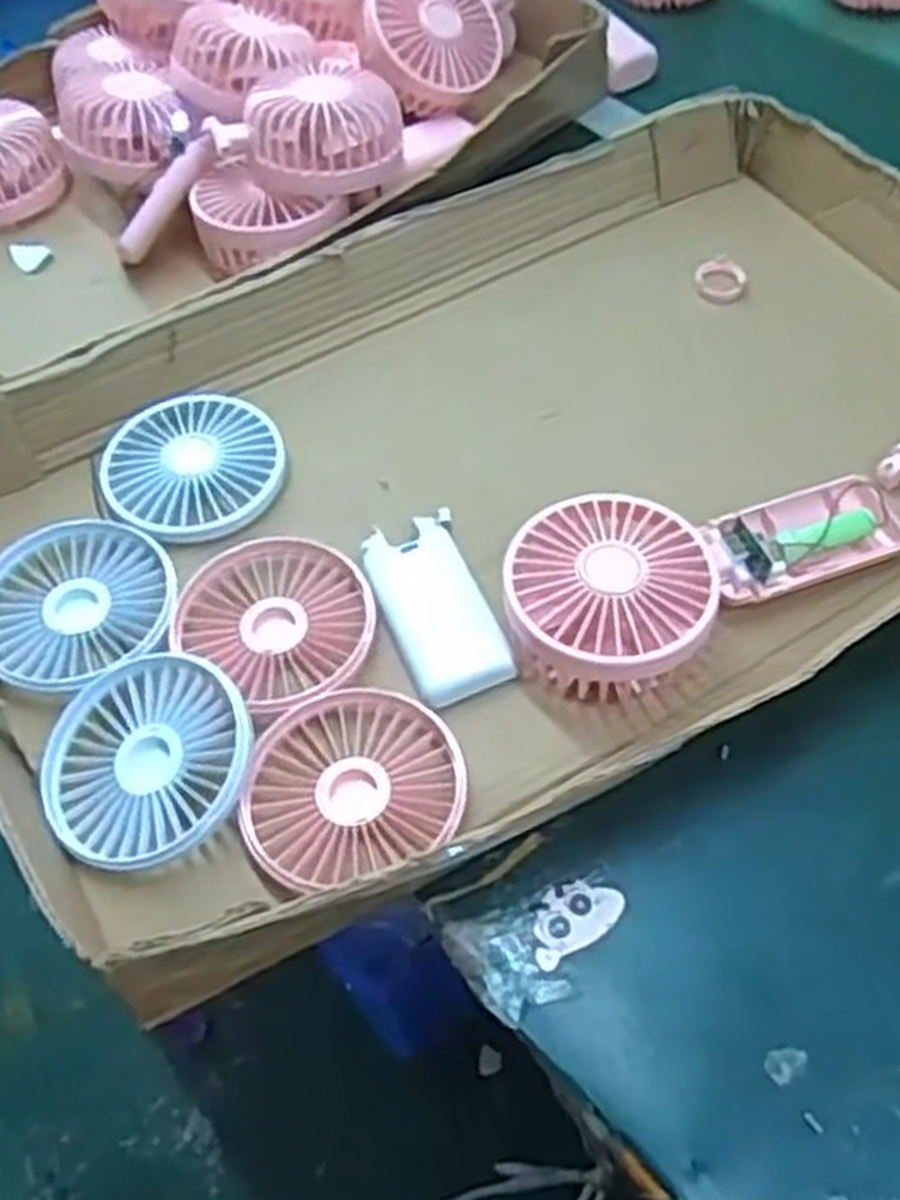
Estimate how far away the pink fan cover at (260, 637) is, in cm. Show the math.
Endpoints: (210, 559), (351, 680)
True size ~ 8.3 cm
Size in pixels = sqrt((351 - 210)**2 + (680 - 559)**2) = 186 px
Focal length ~ 1110 px
Depth = focal length * true size / size in pixels = 1110 * 8.3 / 186 = 49.5 cm
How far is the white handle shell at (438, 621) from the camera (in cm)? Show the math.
Endpoints: (378, 529), (459, 702)
True size ~ 8.5 cm
Size in pixels = sqrt((459 - 378)**2 + (702 - 529)**2) = 191 px
Depth = focal length * true size / size in pixels = 1110 * 8.5 / 191 = 49.4 cm
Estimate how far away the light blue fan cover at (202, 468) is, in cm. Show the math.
Endpoints: (95, 472), (288, 471)
True size ~ 9.5 cm
Size in pixels = sqrt((288 - 95)**2 + (472 - 471)**2) = 193 px
Depth = focal length * true size / size in pixels = 1110 * 9.5 / 193 = 54.6 cm
